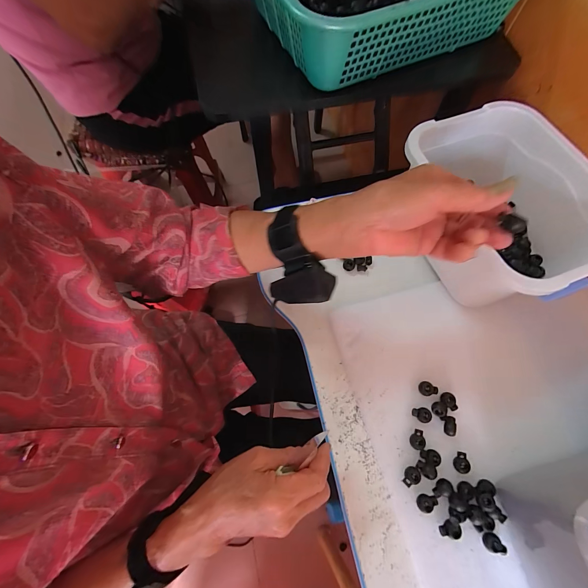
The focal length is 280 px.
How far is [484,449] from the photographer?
1.105 feet

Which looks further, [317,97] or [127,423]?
[317,97]

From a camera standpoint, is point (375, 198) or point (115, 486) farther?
point (115, 486)

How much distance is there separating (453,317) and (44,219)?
1.481ft

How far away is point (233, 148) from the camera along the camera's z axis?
1.429 meters

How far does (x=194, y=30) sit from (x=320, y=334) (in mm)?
617

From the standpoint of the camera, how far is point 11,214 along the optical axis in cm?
18.4

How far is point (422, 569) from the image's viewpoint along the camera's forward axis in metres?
0.308

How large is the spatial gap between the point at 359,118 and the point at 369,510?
1195 millimetres

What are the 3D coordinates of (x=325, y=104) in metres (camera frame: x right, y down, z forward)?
(0.046, -0.280, 0.414)

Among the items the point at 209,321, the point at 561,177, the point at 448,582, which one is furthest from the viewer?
the point at 209,321

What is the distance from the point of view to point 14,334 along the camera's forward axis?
19.4cm

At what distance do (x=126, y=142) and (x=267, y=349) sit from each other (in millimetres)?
661

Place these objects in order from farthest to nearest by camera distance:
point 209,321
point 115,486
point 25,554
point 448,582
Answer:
point 209,321 > point 448,582 > point 115,486 > point 25,554

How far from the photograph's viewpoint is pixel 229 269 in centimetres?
32.4

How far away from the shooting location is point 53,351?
0.222m

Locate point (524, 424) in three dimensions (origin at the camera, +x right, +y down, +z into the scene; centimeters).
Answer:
(28.3, 16.0, 34.6)

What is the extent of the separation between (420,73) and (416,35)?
2.34 inches

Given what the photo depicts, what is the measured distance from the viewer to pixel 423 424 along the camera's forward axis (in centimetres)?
34.4

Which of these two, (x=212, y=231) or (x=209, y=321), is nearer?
(x=212, y=231)

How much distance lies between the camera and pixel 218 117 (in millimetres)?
697

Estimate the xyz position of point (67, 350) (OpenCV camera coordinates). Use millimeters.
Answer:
(-190, 47, 236)

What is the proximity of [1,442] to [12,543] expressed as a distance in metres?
0.076
